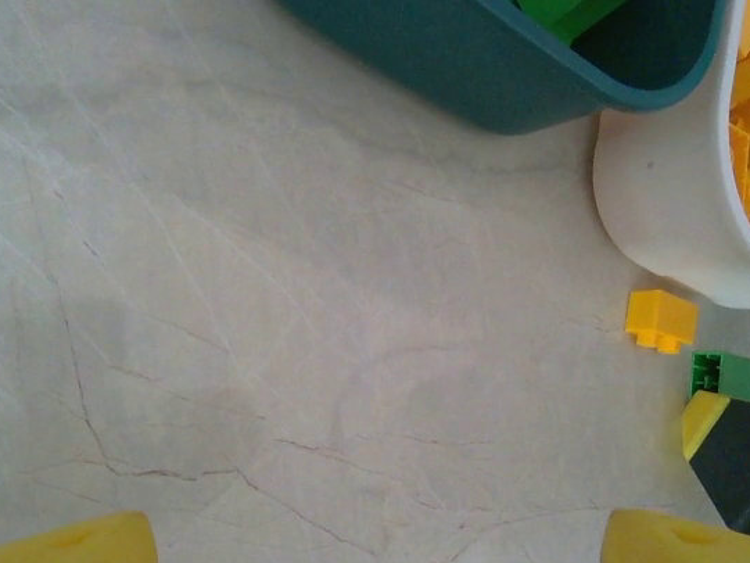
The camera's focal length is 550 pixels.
[INFO] the yellow lego at (663, 319) aperture needed: 1.3 inches
[INFO] the green lego at (724, 373) depth: 10.5 inches
[INFO] the yellow lego at (663, 319) / the white tub at (668, 204) distance: 2.4 inches
[INFO] farther target (the yellow lego at (663, 319), the white tub at (668, 204)): The yellow lego
